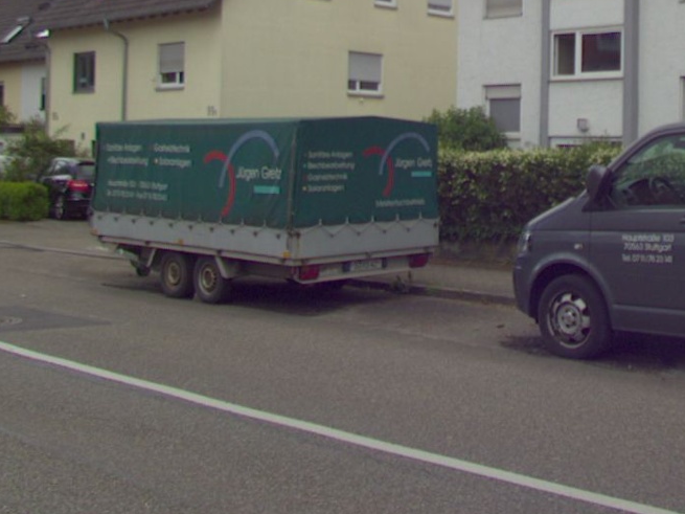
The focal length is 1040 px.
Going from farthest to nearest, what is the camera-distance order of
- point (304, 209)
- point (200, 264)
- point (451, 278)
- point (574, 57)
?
point (574, 57) → point (451, 278) → point (200, 264) → point (304, 209)

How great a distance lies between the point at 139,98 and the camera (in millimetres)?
31272

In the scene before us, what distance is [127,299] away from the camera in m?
13.2

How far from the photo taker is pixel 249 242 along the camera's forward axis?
11338 millimetres

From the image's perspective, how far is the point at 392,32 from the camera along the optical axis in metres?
32.1

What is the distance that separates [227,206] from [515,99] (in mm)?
13433

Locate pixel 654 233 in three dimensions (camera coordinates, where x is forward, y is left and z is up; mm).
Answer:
(7713, -2357, 154)

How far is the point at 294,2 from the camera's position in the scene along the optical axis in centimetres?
2954

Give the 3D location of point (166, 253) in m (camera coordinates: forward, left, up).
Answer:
(12.58, 2.00, 0.06)

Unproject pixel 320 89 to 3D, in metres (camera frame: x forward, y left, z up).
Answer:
(30.40, 0.62, 4.72)

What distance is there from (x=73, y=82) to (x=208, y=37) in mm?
7659

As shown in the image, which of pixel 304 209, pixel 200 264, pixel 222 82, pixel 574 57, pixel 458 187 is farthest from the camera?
pixel 222 82

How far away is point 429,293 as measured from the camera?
12379 millimetres

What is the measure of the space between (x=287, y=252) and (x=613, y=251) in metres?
3.91

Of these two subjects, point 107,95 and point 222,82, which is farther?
point 107,95

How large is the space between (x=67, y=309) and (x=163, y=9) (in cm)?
1881

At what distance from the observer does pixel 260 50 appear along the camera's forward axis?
29.0m

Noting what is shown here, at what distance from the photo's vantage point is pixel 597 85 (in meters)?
21.5

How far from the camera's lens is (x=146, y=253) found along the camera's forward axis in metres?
13.5

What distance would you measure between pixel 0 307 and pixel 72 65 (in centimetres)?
2341

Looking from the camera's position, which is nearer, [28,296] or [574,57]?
[28,296]

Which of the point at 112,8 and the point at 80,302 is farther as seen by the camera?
the point at 112,8

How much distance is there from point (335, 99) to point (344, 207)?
1996 centimetres
